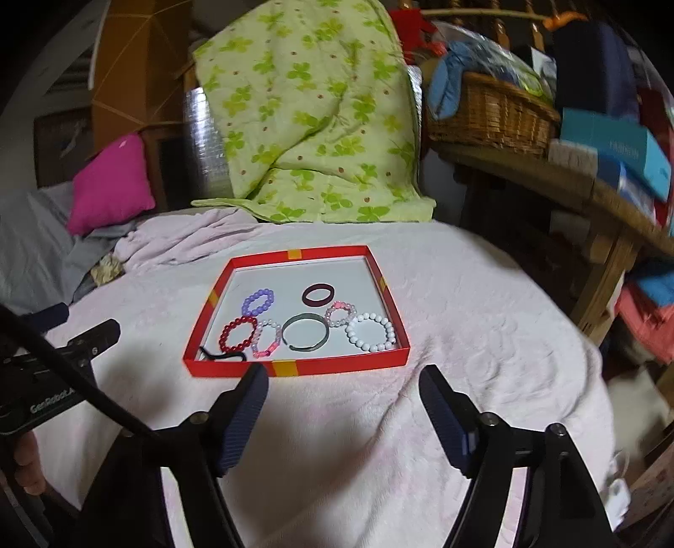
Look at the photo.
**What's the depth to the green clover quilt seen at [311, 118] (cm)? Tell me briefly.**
The green clover quilt seen at [311, 118] is at a depth of 77.6 cm.

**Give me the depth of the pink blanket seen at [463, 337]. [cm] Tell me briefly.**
In this image, the depth of the pink blanket seen at [463, 337] is roughly 32.8 cm.

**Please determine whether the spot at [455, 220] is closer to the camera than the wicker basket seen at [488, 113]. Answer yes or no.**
No

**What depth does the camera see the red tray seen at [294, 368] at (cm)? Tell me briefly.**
From the viewpoint of this photo, the red tray seen at [294, 368] is 27.0 cm away.

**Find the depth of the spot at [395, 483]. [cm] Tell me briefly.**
The camera sees the spot at [395, 483] at a depth of 18.0 cm.

